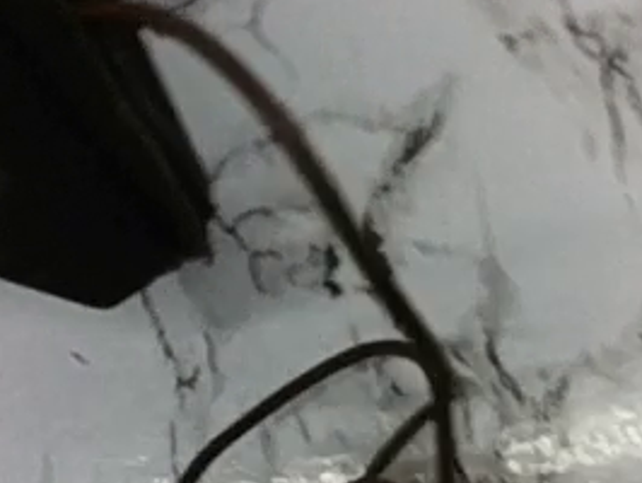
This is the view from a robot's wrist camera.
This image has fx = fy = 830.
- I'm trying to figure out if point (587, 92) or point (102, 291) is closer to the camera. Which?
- Point (102, 291)
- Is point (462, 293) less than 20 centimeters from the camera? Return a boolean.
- True
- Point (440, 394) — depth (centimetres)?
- 10.4 centimeters
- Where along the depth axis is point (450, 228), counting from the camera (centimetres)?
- 10.9 centimeters
